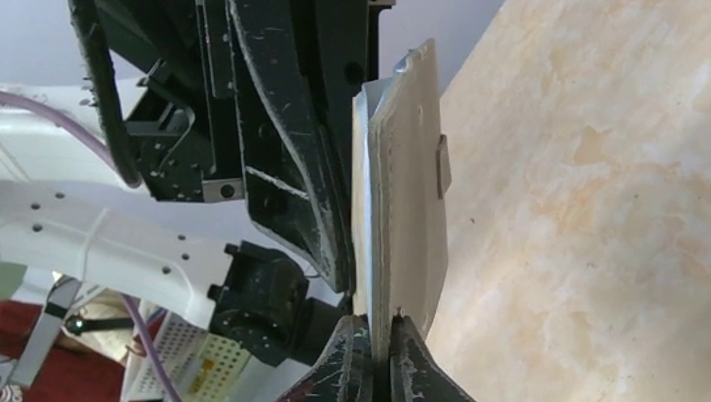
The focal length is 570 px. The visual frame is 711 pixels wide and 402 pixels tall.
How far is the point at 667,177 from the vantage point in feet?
0.947

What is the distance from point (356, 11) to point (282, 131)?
5.5 cm

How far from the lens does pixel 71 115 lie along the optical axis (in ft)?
1.207

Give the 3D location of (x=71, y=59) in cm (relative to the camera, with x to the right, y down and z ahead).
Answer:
(-33.8, -16.7, 71.5)

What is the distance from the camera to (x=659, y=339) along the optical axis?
0.246m

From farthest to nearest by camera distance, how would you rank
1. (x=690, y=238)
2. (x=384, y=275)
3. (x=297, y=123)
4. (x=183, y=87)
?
(x=183, y=87) → (x=690, y=238) → (x=297, y=123) → (x=384, y=275)

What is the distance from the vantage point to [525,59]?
20.36 inches

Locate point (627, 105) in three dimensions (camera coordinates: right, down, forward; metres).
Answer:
(0.171, -0.060, 0.348)

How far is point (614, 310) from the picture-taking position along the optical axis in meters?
0.279

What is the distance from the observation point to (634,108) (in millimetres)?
342

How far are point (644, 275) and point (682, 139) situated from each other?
0.256 feet

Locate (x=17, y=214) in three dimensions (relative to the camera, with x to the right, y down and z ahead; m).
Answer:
(-0.261, 0.011, 0.457)

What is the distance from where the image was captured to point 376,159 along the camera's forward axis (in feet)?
0.412

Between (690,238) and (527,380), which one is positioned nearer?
(690,238)

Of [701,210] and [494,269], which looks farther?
[494,269]

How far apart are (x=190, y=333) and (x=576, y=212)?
2.425 feet

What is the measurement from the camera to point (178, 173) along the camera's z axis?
353 mm

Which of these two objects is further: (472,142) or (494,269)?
(472,142)

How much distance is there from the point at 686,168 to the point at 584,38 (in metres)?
0.193

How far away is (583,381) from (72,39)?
0.678m

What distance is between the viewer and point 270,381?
799mm

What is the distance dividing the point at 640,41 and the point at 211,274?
370 mm

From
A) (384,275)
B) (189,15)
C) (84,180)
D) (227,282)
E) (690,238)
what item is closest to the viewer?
(384,275)
